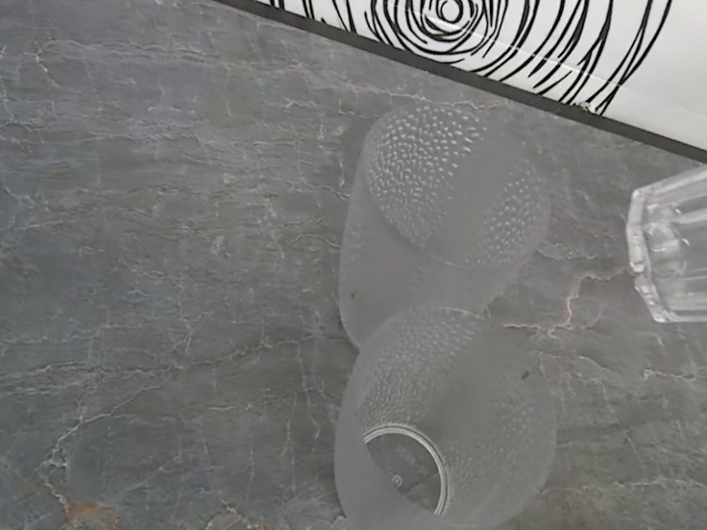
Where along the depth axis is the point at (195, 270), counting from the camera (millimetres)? 313mm
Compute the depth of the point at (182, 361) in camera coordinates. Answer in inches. 11.4in
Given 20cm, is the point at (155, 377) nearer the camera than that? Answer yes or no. no
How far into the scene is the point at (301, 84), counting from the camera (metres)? 0.392m
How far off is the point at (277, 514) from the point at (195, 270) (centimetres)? 11.0cm
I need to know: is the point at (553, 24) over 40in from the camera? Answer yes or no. no
